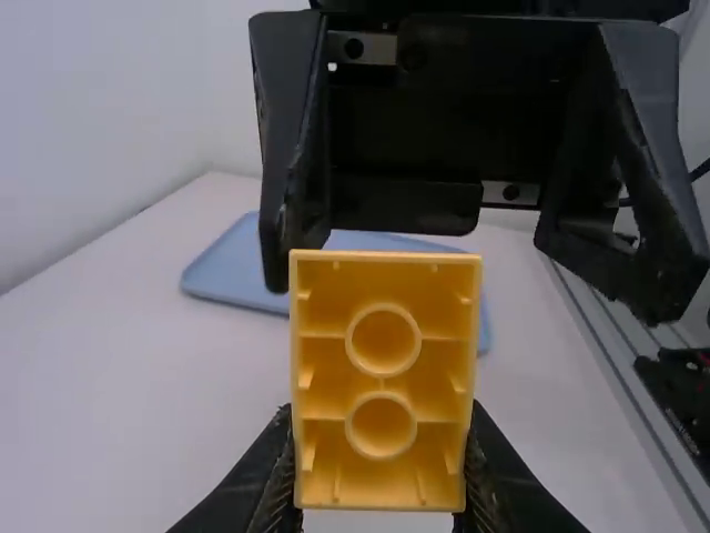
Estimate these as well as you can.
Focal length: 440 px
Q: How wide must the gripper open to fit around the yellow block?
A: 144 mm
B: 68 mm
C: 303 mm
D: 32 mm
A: D
